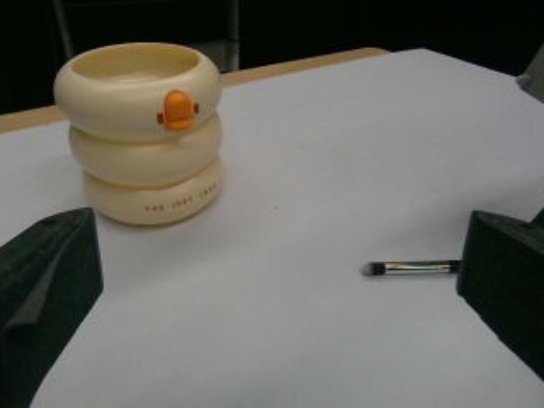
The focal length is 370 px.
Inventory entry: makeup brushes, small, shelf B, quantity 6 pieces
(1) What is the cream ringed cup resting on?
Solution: The white table surface
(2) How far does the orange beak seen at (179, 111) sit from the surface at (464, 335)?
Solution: Approximately 19.6 cm
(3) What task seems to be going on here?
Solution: The robot may be about to pick up the small brush, perhaps to put it in the cup.
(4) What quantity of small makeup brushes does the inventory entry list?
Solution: 6 pieces
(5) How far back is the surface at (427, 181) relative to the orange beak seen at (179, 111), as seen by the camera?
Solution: Approximately 12.1 cm
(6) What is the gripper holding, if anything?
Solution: The gripper's jaws are open and it doesn't seem to be holding anything.
